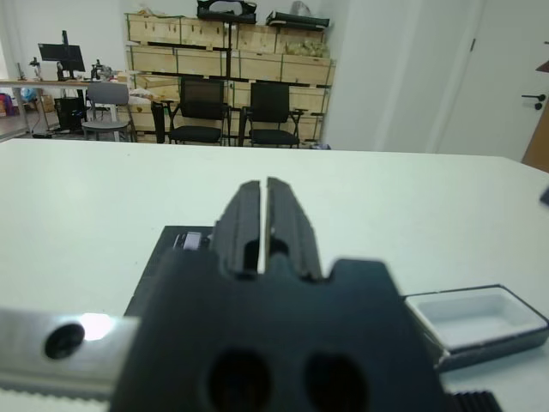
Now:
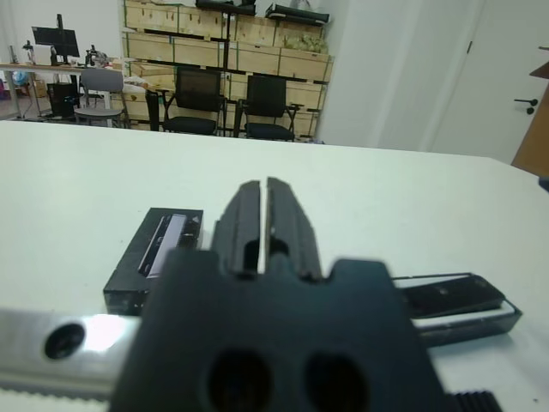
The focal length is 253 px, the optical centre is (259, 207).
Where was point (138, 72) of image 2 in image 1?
[143, 84]
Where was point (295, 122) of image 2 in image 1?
[299, 126]
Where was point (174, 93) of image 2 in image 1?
[179, 103]
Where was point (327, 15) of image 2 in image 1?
[327, 20]
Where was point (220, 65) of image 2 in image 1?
[223, 74]
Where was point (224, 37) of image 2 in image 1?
[226, 46]
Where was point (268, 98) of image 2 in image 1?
[272, 104]
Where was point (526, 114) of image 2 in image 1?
[534, 110]
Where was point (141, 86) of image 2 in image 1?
[147, 97]
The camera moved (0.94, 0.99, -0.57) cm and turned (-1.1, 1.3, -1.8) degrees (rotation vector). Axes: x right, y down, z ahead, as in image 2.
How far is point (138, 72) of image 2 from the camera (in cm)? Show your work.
In image 1: (143, 84)
Lens distortion: small
With the camera's turn undone = (143, 84) rotated by (1.1, -1.3, 1.8) degrees = (139, 73)
Shift in x = 139 - 138 = 1 px, too small to triangulate
Depth by eye ~ 265.4 cm
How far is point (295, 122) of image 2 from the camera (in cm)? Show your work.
In image 1: (299, 126)
Lens distortion: small
With the camera's turn undone = (299, 126) rotated by (1.1, -1.3, 1.8) degrees = (296, 122)
Shift in x = 296 - 295 = 1 px, too small to triangulate
Depth by eye ~ 285.2 cm
